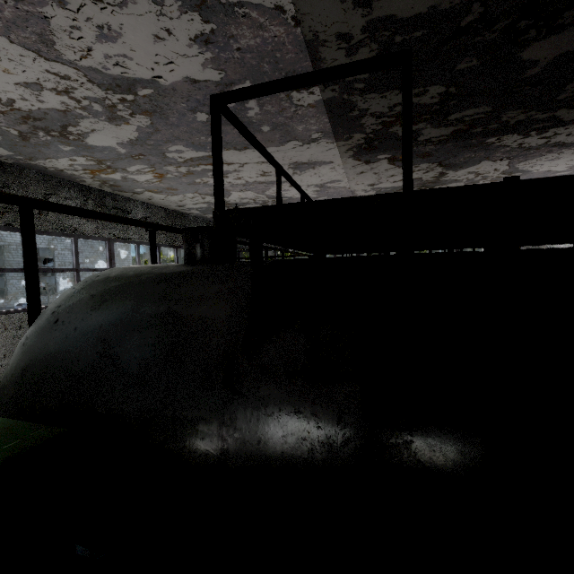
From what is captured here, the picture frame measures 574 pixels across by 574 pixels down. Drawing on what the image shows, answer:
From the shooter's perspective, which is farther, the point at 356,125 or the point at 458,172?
the point at 458,172

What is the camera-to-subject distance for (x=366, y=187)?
38.8 ft

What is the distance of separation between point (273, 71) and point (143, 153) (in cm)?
483

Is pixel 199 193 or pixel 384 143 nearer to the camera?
pixel 384 143

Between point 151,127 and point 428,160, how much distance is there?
7.87m

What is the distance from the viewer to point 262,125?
6500 mm

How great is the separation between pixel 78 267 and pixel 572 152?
16.4m

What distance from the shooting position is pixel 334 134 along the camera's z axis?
7.04m

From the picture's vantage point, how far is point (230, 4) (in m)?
3.56

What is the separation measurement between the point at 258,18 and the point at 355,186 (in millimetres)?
8388

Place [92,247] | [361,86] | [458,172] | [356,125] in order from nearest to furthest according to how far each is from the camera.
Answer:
[361,86] → [356,125] → [458,172] → [92,247]

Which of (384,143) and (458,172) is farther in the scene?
(458,172)

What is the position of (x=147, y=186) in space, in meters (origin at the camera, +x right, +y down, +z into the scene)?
(-5.26, -3.77, 10.82)

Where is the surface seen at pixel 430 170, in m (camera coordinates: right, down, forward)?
(4.96, -4.03, 9.95)

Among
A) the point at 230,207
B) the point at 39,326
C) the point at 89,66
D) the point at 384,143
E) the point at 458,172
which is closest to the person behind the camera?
the point at 39,326

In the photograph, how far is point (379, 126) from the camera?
22.0 feet

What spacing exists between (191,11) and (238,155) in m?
4.54

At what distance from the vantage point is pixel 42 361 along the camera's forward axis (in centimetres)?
278

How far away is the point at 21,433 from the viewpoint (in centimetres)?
210

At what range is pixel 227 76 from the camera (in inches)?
191

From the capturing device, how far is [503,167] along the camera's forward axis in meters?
9.81

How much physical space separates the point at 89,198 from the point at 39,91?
6.12 m

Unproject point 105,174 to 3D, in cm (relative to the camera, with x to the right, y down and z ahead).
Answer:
(-591, -366, 934)
